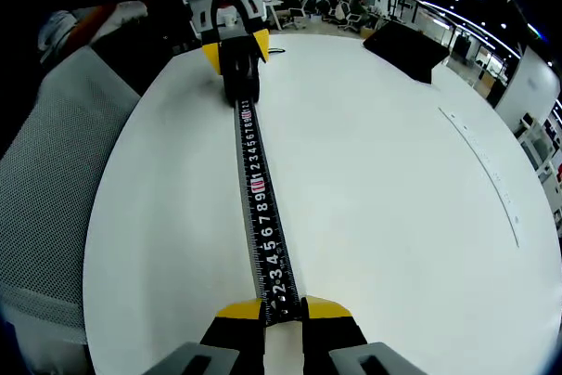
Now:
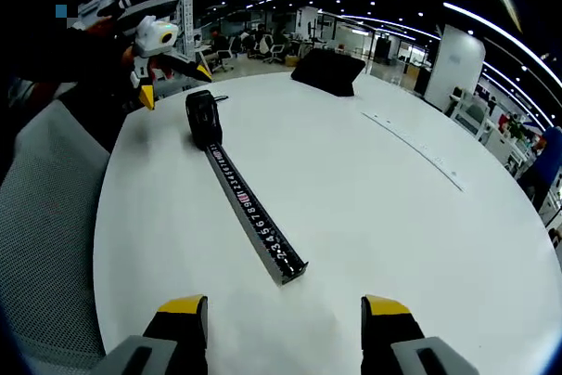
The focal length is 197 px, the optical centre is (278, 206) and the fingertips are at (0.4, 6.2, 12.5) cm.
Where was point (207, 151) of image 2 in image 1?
[235, 109]
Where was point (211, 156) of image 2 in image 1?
[238, 115]
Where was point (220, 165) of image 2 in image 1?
[243, 130]
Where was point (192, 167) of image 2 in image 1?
[214, 126]
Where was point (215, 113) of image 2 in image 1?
[252, 63]
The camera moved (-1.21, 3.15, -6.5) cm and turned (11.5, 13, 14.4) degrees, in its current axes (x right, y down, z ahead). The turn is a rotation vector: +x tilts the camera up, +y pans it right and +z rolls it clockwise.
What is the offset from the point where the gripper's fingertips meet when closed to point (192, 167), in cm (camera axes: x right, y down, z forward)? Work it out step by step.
Same point in image 1: (214, 126)
Lens distortion: small
With the camera's turn undone = (214, 126) rotated by (-11.5, -13, -14.4) degrees = (150, 187)
Parallax in x = 150 - 192 = -42 px
Pixels from centre = 150 - 278 = -128 px
Depth = (focal length · move right - pixels from centre · move ahead) / parallax = (197 · (-1.21) - (-128) · (-6.5)) / (-42) = (-238.37 - 832) / (-42) = -1070.37 / (-42) = 25.5 cm
Right of the camera ≈ -12.0 cm
Down from the camera ≈ -5.5 cm
Offset = (right, down, depth) - fingertips = (-12.0, -5.5, 25.5) - (0.4, 6.2, 12.5) = (-12.4, -11.7, 13.0) cm
Between the fingers? no
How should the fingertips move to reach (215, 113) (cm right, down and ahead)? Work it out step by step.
Same point in image 1: (252, 63)
Lens distortion: large, but it has little effect on this depth
With the camera's turn undone = (252, 63) rotated by (-11.5, -13, -14.4) degrees = (181, 124)
Parallax in x = 181 - 215 = -34 px
Pixels from centre = 181 - 278 = -97 px
Depth = (focal length · move right - pixels from centre · move ahead) / parallax = (197 · (-1.21) - (-97) · (-6.5)) / (-34) = (-238.37 - 630.5) / (-34) = -868.87 / (-34) = 25.6 cm
Right of the camera ≈ -9.1 cm
Down from the camera ≈ -13.7 cm
Offset = (right, down, depth) - fingertips = (-9.1, -13.7, 25.6) - (0.4, 6.2, 12.5) = (-9.5, -19.9, 13.1) cm
Between the fingers? no
